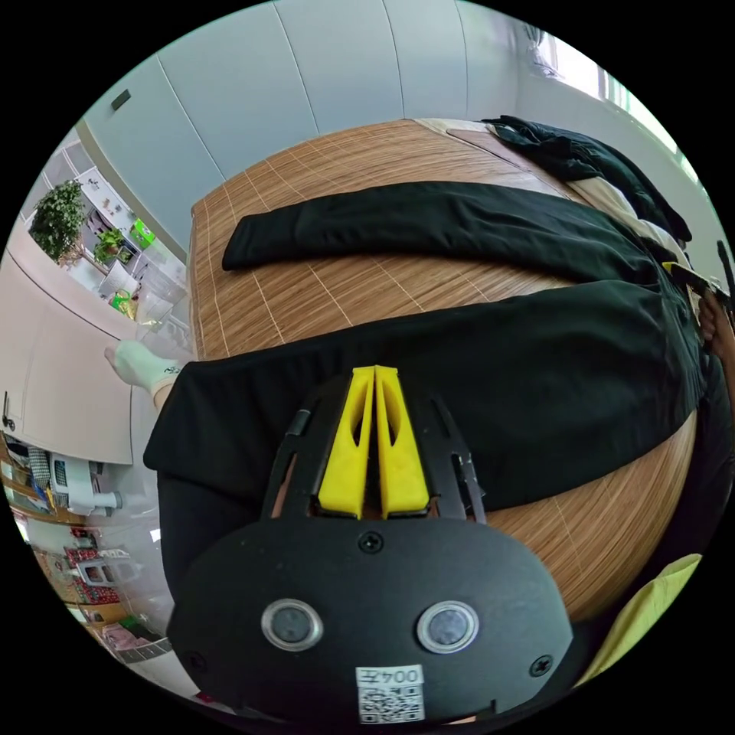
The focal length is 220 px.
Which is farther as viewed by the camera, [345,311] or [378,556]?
[345,311]

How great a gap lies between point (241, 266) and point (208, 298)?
0.266ft

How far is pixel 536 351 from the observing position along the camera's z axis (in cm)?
21.3

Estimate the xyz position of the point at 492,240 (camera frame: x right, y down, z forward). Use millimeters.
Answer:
(174, -193, 250)

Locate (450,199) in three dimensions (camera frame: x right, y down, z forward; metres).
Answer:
(0.133, -0.294, 0.282)

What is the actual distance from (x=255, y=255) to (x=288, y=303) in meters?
0.127

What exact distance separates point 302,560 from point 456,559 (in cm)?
3.9

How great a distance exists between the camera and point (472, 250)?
0.829 feet

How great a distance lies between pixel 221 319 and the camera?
0.282 metres

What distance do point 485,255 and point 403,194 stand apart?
7.09 inches

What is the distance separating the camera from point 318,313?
264 mm

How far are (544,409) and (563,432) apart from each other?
0.113 ft

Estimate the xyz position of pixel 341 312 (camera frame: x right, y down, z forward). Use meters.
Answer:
(-0.038, -0.075, 0.261)

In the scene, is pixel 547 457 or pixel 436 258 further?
pixel 436 258

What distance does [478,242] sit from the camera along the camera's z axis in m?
0.252

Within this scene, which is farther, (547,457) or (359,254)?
(359,254)

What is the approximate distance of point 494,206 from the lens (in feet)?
0.897

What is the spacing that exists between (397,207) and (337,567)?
0.395 meters

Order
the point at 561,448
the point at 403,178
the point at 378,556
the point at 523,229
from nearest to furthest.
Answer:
the point at 378,556 < the point at 561,448 < the point at 523,229 < the point at 403,178

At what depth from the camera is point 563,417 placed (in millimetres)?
178

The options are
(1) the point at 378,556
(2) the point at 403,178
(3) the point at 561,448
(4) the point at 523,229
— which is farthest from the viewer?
(2) the point at 403,178

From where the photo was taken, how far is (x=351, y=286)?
0.892ft

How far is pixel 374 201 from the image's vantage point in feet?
0.968
